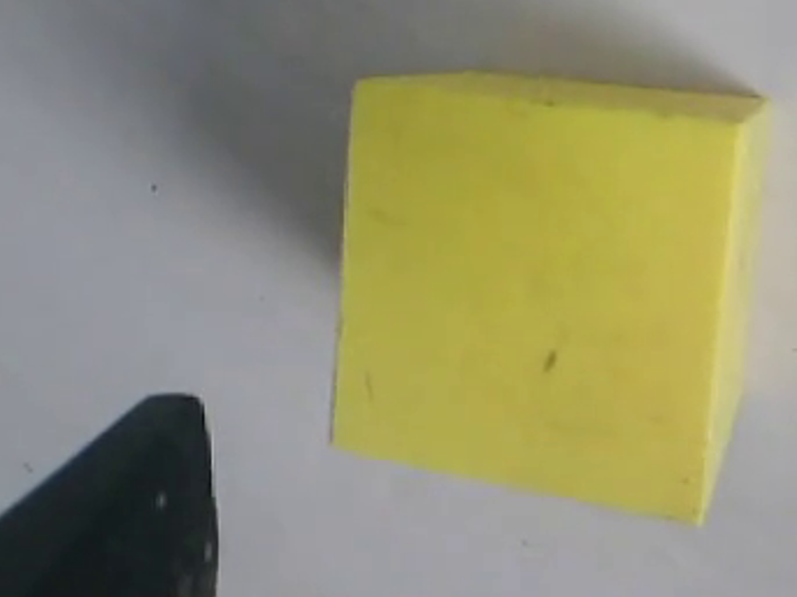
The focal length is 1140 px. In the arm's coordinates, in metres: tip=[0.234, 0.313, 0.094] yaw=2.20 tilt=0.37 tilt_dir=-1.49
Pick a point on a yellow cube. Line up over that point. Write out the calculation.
Yellow cube: at (551, 245)
Where the gripper would land: (611, 329)
Gap right in the image ≈ -0.010 m
Gap up in the image ≈ 0.011 m
Image right, in the arm's axes = (cos(yaw), sin(yaw)) = (cos(2.20), sin(2.20)) = (-0.589, 0.808)
Image up, in the arm's axes = (-sin(yaw), cos(yaw)) = (-0.808, -0.589)
Move = gap right × image right + gap up × image up = -0.010 × (-0.589, 0.808) + 0.011 × (-0.808, -0.589) = (-0.003, -0.015) m
New position = tip + move = (0.234, 0.313) + (-0.003, -0.015) = (0.231, 0.298) m
Length of the move = √((-0.003)² + (-0.015)²) = 0.015 m
Already lined up (within 0.02 m)? 0.015 < 0.02, so yes
